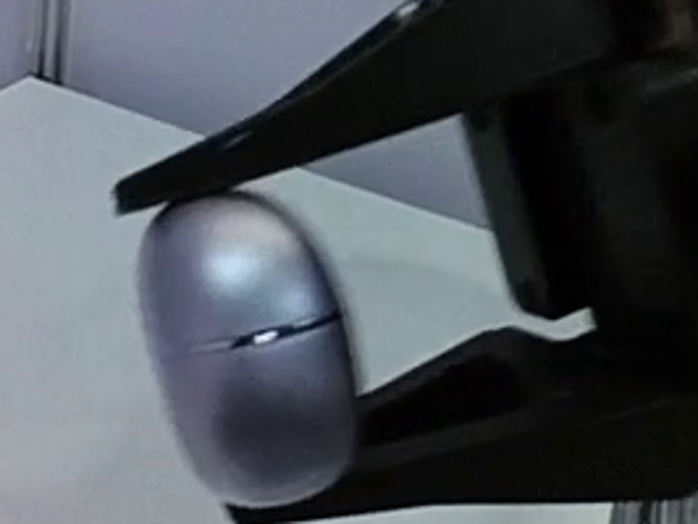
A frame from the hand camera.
1. Judging by the image, how wide do you think the earbud is? Reply in plain English.
Something like 27 millimetres.
2. Checking: how far is the earbud from my camera right now? Reply in plain English.
That's 116 millimetres.
3. Need the earbud's length. Reply in plain English.
I'd put the earbud at 46 millimetres.
